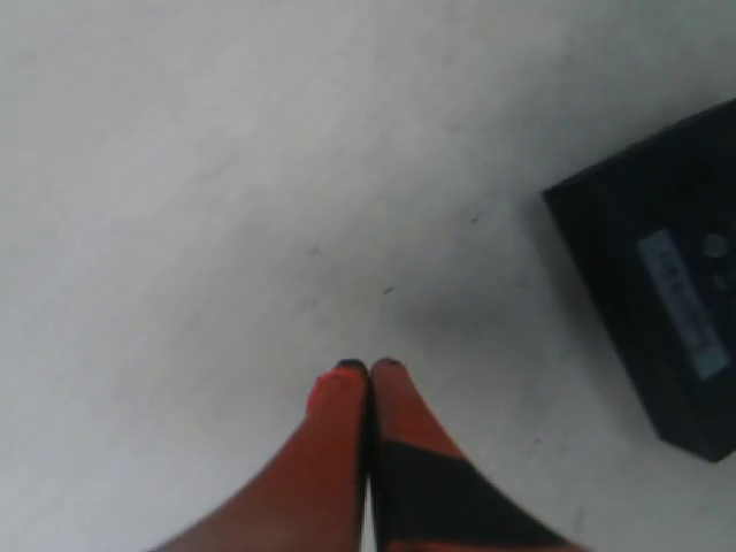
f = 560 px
What's the range from the camera to point (x=17, y=459)? Use a full sentence. From the viewpoint of this photo, point (x=17, y=459) is 5.5 in away.
How far away does point (x=112, y=182) sit from the point where this was shot? Use a full sentence. Point (x=112, y=182) is at a depth of 5.9 in.
Determine the additional camera distance of point (x=544, y=33) over point (x=161, y=403). Use a full sentence. Seen from the camera, point (x=544, y=33) lies further off than point (x=161, y=403) by about 0.9 in.
I'm checking: point (x=289, y=507) further than 1 in from the camera? (yes/no) yes
Please tell me the depth of point (x=665, y=265) as seen from the camera. Use a full sentence. The z-distance from the camera to point (x=665, y=265) is 5.3 in.
Next, the distance between point (x=112, y=182) and point (x=389, y=194). Use a full sentence. Point (x=389, y=194) lies at a distance from point (x=112, y=182) of about 2.9 in.
If I'm looking through this camera, how far away is point (x=389, y=194)? Use a full sentence. The estimated depth of point (x=389, y=194) from the camera is 6.2 in.
